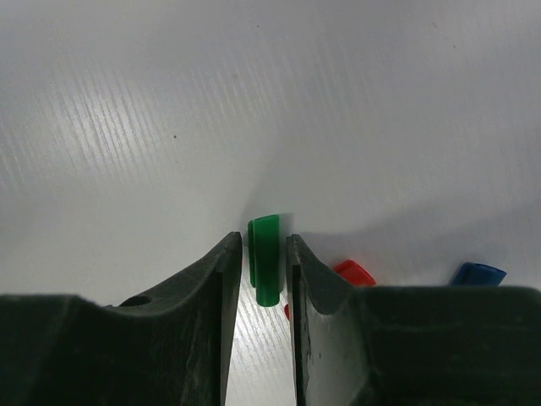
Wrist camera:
> What's the depth to the red cap at (353, 272), in cm? Return JSON.
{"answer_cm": 14.6}
> If I'm looking through this camera, how far away is the blue cap at (478, 274), in cm? Return JSON.
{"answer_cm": 13.9}
> please estimate depth for the green cap at (265, 253)
I need it in cm. Return JSON.
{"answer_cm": 14.8}
> Depth estimate for pixel (235, 162), please. I need it in cm. Return JSON.
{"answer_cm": 14.8}
> At what distance from the camera does pixel (265, 248) appear, in cm? Return JSON.
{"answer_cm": 14.8}
> For this image, determine the depth of pixel (327, 345). I need it in cm. Return JSON.
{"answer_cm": 5.3}
> Kindly provide the distance between the blue cap at (478, 274) and the red cap at (353, 272). I need it in cm. Return JSON.
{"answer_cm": 5.1}
